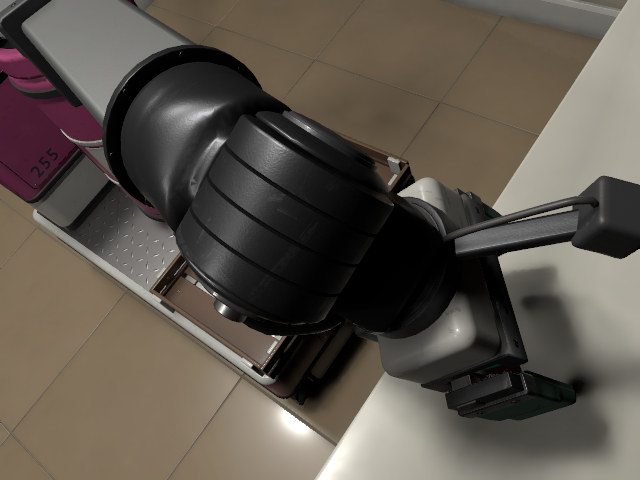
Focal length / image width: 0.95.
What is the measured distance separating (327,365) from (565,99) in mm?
943

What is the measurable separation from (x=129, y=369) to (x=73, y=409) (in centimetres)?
17.1

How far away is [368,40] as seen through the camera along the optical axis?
6.184ft

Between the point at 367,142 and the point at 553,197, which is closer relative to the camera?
the point at 553,197

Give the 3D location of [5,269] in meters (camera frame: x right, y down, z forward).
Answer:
(-0.956, 0.090, 1.857)

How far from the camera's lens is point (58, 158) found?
1369 millimetres

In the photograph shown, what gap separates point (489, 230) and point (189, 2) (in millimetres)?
2234

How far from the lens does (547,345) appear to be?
0.41 meters

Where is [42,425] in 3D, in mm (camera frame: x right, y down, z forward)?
(-705, 472, 1552)

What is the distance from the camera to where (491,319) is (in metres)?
0.29

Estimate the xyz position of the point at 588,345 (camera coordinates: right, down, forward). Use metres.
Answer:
(0.176, 0.069, 0.400)

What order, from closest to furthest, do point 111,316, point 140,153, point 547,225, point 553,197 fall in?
point 547,225
point 140,153
point 553,197
point 111,316

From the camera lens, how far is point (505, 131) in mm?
1580

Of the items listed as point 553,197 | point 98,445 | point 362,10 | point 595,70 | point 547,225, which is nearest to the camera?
point 547,225

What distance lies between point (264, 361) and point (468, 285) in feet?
2.86

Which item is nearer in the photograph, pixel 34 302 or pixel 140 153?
pixel 140 153

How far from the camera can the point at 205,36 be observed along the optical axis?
6.975 ft

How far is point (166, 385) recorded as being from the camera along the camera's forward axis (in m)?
1.50

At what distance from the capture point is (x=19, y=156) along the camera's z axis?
129.5 centimetres

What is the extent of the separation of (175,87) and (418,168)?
4.482 ft

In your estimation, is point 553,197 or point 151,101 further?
point 553,197

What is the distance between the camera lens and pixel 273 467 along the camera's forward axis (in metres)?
1.33

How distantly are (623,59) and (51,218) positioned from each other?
1295 mm
